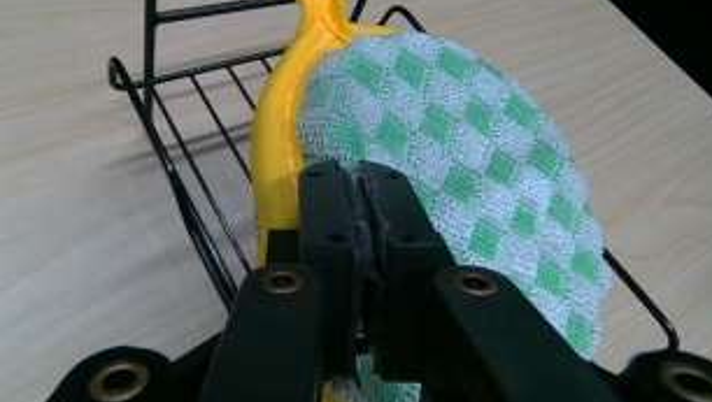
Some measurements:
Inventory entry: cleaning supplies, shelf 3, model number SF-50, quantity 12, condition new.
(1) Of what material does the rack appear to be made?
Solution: Black-coated metal wire
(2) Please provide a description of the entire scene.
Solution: A black gripper with closed jaws is positioned in front of a rounded textile item with a green and white checked pattern and yellow edging. The item rests on a black rack, which stands on a pale surface with a wood-grain appearance. A dark area is visible in the upper right corner.
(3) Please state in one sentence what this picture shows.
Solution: The picture shows a dark robotic gripper in front of a patterned fabric item that is lying on a rack over a light-coloured surface.
(4) Determine whether pixel (510, 96) is positioned at a distance of less than 30 centimeters from the camera. Yes or no?
Solution: Yes
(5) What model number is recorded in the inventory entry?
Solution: SF-50
